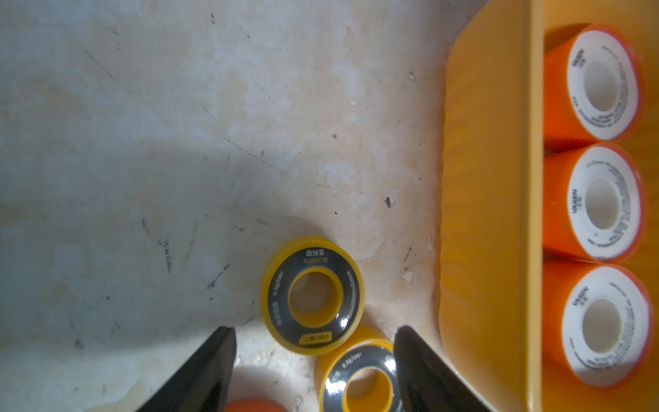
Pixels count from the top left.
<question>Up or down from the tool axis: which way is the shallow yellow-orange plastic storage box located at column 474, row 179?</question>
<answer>up</answer>
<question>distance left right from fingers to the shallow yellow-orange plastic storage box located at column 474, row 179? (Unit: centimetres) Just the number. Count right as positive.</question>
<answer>+7.7</answer>
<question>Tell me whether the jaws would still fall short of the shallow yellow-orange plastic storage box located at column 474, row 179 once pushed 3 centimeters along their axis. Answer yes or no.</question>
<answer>yes</answer>
